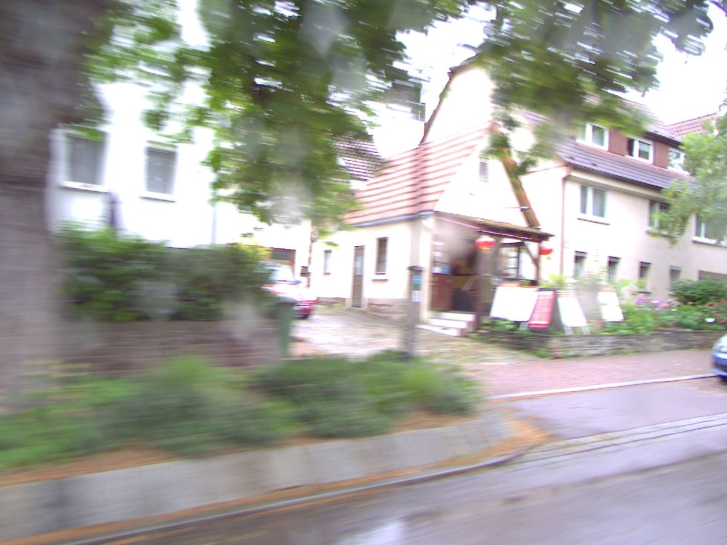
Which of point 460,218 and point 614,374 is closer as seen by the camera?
point 614,374

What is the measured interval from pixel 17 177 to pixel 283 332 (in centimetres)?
615

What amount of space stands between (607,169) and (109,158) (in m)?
16.8

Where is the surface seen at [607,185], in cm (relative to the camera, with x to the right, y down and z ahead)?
(872, -297, 2156)

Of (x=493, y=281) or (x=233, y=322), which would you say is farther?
(x=493, y=281)

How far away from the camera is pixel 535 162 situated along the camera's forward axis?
678 cm

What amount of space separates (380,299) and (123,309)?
10.6 m

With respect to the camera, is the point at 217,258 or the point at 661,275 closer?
the point at 217,258

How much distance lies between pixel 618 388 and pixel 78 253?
322 inches

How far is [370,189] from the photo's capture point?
67.1 feet

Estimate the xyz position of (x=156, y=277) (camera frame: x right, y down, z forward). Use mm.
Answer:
(-2987, 66, 7963)

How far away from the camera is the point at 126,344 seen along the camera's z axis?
762cm

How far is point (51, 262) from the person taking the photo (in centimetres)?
427

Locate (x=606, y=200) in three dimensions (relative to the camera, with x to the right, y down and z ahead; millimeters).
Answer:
(8691, -2481, 21532)

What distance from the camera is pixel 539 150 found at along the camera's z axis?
22.9ft

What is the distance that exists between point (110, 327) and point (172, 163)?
5730mm

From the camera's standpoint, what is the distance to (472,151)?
6.97 m

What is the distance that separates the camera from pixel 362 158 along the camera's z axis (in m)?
5.24

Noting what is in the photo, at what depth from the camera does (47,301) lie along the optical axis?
14.3 ft

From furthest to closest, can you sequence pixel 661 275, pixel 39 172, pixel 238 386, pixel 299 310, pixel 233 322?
pixel 661 275
pixel 299 310
pixel 233 322
pixel 238 386
pixel 39 172

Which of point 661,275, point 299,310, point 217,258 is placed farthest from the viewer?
point 661,275

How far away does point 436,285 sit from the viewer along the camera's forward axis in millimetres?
16207

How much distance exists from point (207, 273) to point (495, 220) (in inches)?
362
